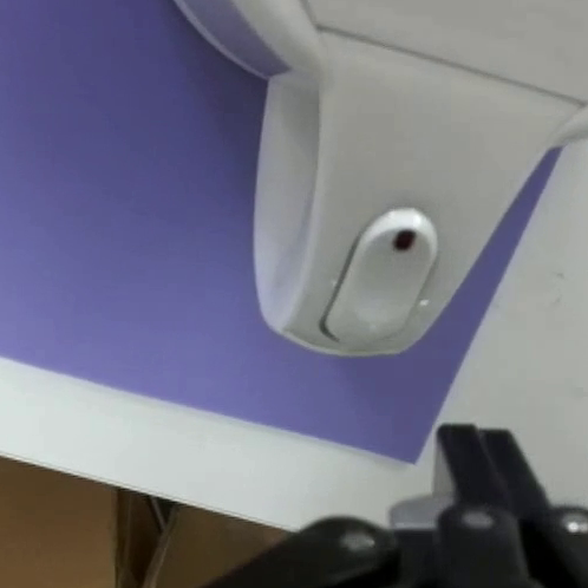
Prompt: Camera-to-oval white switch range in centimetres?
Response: 17.1

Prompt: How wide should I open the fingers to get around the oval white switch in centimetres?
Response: 1.6

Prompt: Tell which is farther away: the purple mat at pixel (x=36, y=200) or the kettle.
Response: purple mat

